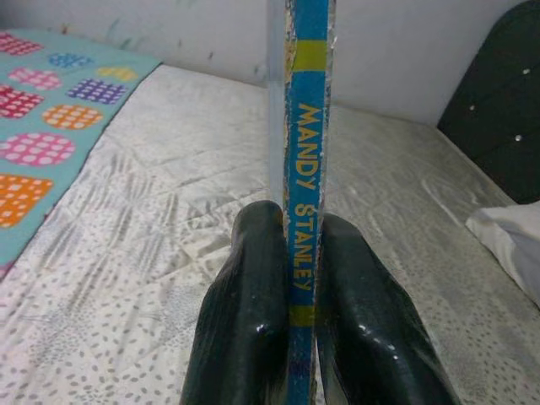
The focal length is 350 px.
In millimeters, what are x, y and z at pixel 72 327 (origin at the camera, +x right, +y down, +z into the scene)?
(-264, 163, 446)

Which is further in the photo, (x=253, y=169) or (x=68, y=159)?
(x=253, y=169)

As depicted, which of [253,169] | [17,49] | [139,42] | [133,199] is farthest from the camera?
[139,42]

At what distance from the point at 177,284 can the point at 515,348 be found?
608mm

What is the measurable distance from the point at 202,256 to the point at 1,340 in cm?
28.5

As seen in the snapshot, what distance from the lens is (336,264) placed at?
0.072 meters

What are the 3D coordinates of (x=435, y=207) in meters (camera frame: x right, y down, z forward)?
(0.449, 0.014, 0.953)

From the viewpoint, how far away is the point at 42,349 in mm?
417

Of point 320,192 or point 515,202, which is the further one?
point 515,202

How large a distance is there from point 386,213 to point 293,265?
826 millimetres

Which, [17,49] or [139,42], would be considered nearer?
[17,49]

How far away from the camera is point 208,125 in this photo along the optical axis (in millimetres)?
980

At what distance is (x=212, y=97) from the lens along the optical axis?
45.09 inches

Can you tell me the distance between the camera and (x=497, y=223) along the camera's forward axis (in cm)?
83.8

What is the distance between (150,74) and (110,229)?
758mm

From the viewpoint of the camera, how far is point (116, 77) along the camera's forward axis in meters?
1.058

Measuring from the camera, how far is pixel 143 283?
0.523m

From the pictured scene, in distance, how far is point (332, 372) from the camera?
66 millimetres

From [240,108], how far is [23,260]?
0.783 meters

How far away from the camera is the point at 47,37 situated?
113.4 cm

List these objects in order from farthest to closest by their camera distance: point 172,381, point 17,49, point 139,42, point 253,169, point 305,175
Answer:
1. point 139,42
2. point 17,49
3. point 253,169
4. point 172,381
5. point 305,175

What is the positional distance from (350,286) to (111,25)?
4.744 feet

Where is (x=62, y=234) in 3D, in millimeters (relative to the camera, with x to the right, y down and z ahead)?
(-347, 52, 558)
